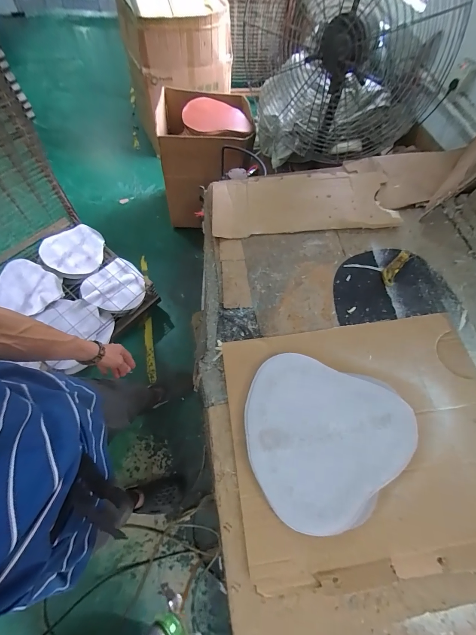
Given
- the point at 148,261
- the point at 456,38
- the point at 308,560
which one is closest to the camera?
the point at 308,560

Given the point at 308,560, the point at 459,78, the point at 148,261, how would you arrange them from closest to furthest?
the point at 308,560 → the point at 459,78 → the point at 148,261

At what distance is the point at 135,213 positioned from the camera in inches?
77.66

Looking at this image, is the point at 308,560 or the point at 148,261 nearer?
the point at 308,560

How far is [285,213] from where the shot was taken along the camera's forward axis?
2.965ft

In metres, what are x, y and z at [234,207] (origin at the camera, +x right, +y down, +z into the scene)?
(-0.012, -0.369, 0.931)

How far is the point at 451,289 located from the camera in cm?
83.1

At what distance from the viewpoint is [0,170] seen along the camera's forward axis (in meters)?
1.168

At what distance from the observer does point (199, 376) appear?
29.03 inches

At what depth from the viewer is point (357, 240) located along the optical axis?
2.862ft

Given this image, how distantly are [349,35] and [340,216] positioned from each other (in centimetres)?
53.3

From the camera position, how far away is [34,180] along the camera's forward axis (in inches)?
51.72

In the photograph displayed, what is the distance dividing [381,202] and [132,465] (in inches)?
56.91

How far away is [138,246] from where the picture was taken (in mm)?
1903

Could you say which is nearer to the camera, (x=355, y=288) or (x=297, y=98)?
(x=355, y=288)

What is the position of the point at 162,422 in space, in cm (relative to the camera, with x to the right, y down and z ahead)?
(-36.1, 50.3, 133.3)

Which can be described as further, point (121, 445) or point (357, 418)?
point (121, 445)

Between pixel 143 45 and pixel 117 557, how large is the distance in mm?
2711

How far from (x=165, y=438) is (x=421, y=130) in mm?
1858

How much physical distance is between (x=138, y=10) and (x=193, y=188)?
114.0 cm

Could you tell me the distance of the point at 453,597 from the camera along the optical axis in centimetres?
51.8

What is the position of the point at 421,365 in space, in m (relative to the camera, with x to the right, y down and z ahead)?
(0.464, 0.121, 0.705)

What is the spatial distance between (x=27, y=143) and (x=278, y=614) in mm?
1703
